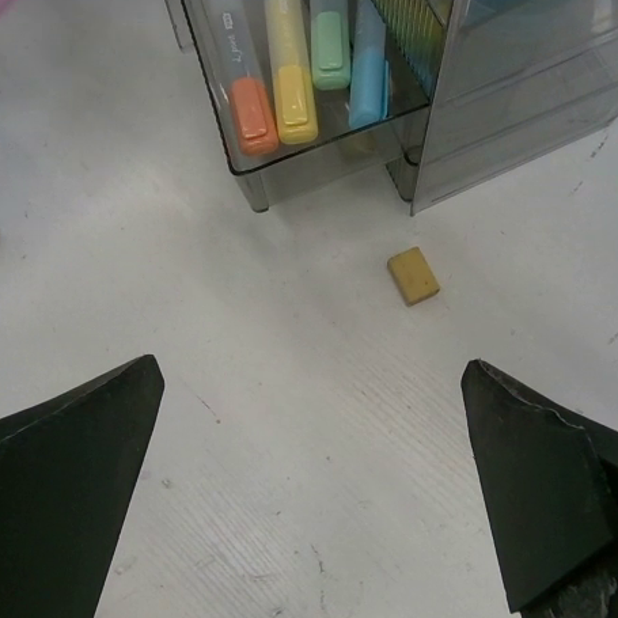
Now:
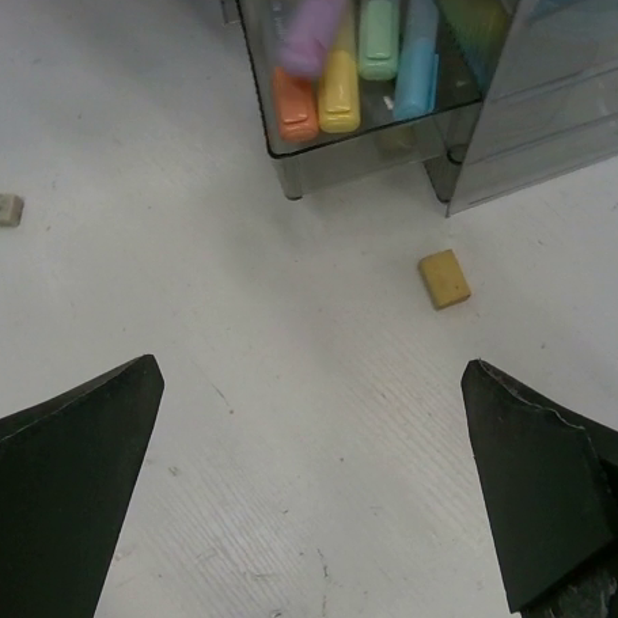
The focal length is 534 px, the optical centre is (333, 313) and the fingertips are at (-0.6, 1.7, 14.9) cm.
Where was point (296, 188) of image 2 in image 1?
[262, 200]
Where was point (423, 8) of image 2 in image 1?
[369, 17]
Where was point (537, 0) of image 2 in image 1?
[472, 9]
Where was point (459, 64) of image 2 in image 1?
[408, 70]
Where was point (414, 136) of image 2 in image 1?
[374, 141]
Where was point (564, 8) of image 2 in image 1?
[501, 13]
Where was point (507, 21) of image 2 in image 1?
[442, 30]
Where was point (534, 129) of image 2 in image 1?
[485, 126]
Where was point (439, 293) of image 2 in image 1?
[410, 289]
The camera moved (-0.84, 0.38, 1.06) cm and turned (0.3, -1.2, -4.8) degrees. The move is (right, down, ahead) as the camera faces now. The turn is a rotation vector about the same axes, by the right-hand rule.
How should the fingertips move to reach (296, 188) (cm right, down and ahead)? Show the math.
Same point in image 1: (262, 200)
Lens distortion: small
Corrected for the turn = (262, 200) rotated by (-0.3, 1.2, 4.8) degrees = (283, 198)
Parallax in x = 283 - 296 = -13 px
Pixels from centre = 283 - 333 = -50 px
Depth = (focal length * move right - pixels from centre * move ahead) / parallax = (534 * (-0.84) - (-50) * 1.06) / (-13) = (-448.56 - (-53)) / (-13) = -395.56 / (-13) = 30.4 cm
Right of the camera = (x - centre x) * depth / focal length = (296 - 333) * 30.4 / 534 = -2.1 cm
Down from the camera = (y - centre y) * depth / focal length = (188 - 313) * 30.4 / 534 = -7.1 cm
Offset = (right, down, depth) - fingertips = (-2.1, -7.1, 30.4) - (-0.6, 1.7, 14.9) = (-1.5, -8.8, 15.5) cm
If I closed now, would that point be between the fingertips? no
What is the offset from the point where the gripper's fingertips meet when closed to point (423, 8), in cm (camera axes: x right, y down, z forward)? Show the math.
Same point in image 1: (369, 17)
Lens distortion: small
Corrected for the turn = (369, 17) rotated by (-0.3, 1.2, 4.8) degrees = (405, 25)
Parallax in x = 405 - 423 = -18 px
Pixels from centre = 405 - 333 = 72 px
Depth = (focal length * move right - pixels from centre * move ahead) / parallax = (534 * (-0.84) - 72 * 1.06) / (-18) = (-448.56 - 76.32) / (-18) = -524.88 / (-18) = 29.2 cm
Right of the camera ~ 5.0 cm
Down from the camera ~ -16.9 cm
Offset = (right, down, depth) - fingertips = (5.0, -16.9, 29.2) - (-0.6, 1.7, 14.9) = (5.6, -18.6, 14.3) cm
If I closed now, would that point be between the fingertips? no
